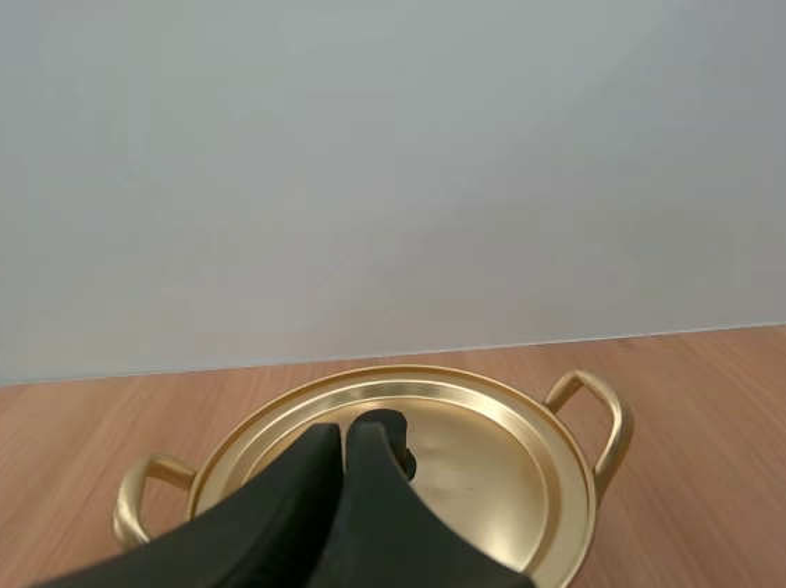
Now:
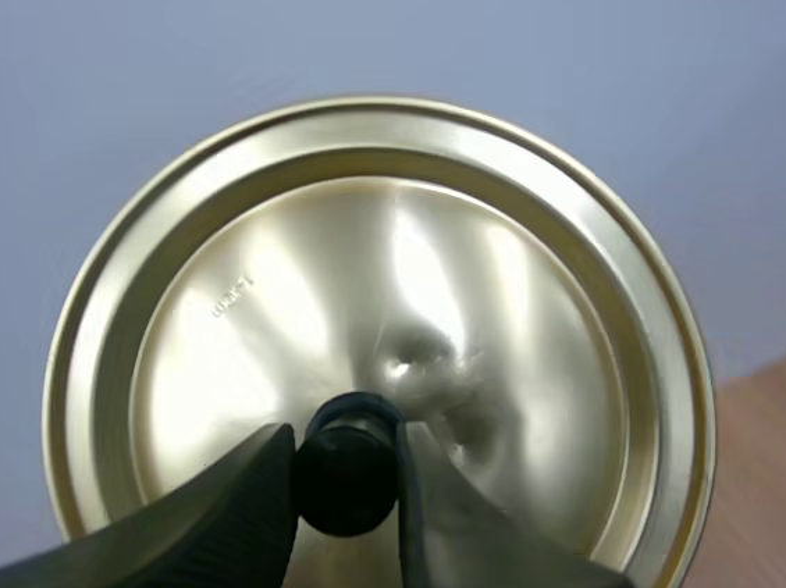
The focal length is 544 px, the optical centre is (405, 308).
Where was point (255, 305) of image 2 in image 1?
out of view
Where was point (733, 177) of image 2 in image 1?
out of view
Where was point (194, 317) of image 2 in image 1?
out of view
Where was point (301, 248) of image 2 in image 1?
out of view
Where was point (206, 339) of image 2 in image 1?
out of view
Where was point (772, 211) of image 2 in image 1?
out of view
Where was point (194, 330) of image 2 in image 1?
out of view
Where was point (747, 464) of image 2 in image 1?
out of view
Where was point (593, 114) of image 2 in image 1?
out of view
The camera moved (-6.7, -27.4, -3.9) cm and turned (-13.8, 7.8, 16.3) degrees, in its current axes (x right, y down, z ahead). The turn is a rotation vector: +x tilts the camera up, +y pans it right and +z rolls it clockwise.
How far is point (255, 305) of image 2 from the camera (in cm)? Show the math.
Match in image 1: out of view, so can't triangulate
Depth by eye ≈ 16.0 cm
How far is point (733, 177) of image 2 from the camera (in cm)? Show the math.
Match in image 1: out of view, so can't triangulate
Depth by eye ≈ 33.9 cm
